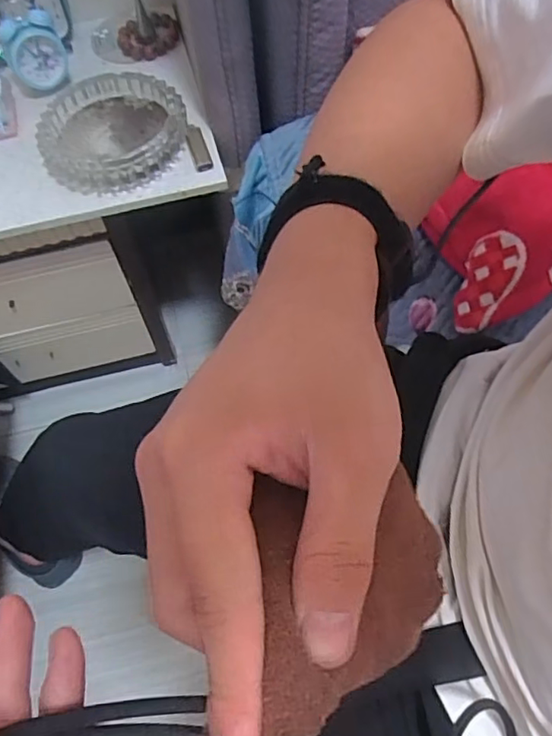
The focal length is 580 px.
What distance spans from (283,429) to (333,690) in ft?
0.240

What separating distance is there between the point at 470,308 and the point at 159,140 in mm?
403

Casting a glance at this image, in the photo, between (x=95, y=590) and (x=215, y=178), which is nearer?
(x=215, y=178)

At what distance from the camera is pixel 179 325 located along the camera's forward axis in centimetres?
108.2

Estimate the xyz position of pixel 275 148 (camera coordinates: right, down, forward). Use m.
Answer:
(-0.002, -0.253, 0.659)

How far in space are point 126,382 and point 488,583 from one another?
2.948 feet

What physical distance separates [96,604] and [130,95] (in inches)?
30.16

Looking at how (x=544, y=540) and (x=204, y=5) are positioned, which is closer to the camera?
(x=544, y=540)

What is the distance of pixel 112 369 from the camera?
110.1 centimetres

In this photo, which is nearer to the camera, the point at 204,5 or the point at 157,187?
the point at 204,5

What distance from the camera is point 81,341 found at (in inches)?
38.43

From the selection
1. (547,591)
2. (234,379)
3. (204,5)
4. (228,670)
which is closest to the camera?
(228,670)

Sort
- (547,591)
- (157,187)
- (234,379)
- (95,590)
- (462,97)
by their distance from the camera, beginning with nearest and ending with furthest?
(234,379) → (547,591) → (462,97) → (157,187) → (95,590)

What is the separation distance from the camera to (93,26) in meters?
0.848

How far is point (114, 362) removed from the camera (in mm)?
1086

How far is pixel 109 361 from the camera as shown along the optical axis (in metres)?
1.067

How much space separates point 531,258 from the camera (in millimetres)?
545

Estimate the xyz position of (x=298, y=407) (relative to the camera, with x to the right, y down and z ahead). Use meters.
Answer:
(0.006, 0.012, 0.176)

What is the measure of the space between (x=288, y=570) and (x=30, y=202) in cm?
65.0

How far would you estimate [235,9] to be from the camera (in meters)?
0.591

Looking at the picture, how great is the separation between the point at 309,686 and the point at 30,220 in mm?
656

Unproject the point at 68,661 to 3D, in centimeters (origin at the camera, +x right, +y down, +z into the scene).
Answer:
(-6.5, 9.1, 17.7)

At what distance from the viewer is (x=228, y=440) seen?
0.164 metres
